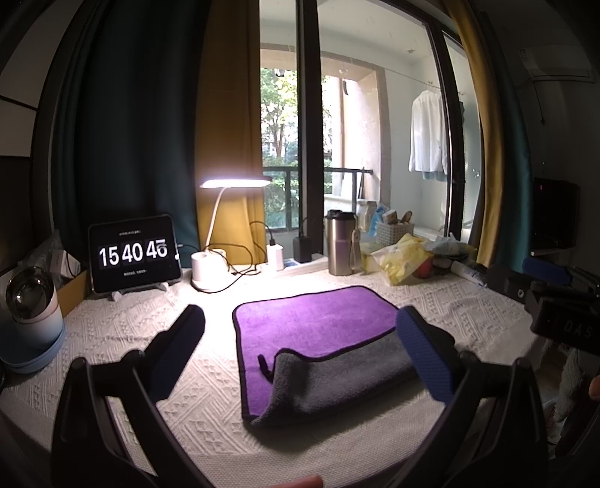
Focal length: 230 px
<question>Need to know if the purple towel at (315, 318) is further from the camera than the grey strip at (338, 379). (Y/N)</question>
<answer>Y</answer>
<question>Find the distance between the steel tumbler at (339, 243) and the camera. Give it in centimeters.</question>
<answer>~57.0 cm</answer>
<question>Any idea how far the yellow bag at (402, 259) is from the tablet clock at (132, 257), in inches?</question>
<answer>~25.7 in</answer>
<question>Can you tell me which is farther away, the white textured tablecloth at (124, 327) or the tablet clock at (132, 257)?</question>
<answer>the tablet clock</answer>
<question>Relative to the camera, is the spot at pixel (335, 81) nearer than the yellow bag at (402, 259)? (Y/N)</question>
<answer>N</answer>
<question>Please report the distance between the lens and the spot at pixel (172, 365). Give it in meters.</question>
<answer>~0.072 m</answer>
